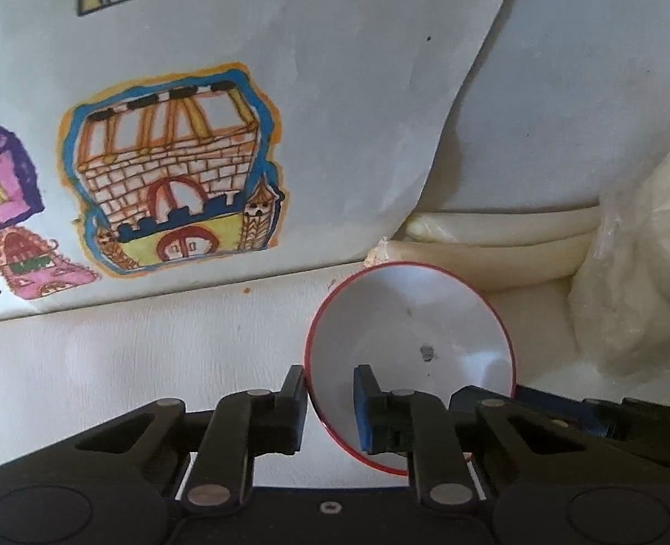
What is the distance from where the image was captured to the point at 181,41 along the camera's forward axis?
0.090 metres

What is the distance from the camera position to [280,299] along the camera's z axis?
0.656 feet

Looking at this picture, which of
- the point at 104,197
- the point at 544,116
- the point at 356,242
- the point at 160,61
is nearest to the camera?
the point at 160,61

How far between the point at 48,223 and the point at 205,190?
65 millimetres

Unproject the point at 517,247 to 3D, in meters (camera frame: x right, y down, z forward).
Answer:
(0.098, -0.013, 0.207)

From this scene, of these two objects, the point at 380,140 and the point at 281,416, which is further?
the point at 380,140

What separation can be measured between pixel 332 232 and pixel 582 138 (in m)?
0.136

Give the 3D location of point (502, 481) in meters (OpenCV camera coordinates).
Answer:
(0.032, 0.039, 0.066)

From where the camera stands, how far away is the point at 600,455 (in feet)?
0.204

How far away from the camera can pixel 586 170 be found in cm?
20.0

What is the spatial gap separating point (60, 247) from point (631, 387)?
31.5 centimetres

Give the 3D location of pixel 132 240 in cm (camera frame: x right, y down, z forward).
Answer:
(-8.3, -1.3, 15.5)

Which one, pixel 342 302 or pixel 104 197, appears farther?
pixel 342 302

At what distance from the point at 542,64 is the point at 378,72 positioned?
0.217 feet

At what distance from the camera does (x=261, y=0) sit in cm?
8.7

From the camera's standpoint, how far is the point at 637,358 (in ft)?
0.537

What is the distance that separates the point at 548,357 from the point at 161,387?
201 mm

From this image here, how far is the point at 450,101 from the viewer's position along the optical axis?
0.448 ft

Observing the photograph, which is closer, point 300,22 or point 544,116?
point 300,22

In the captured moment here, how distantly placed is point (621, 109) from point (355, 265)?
161 mm

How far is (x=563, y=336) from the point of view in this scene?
0.693ft

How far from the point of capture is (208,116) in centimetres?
11.6

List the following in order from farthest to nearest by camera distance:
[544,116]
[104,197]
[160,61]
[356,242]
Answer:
[356,242] → [544,116] → [104,197] → [160,61]
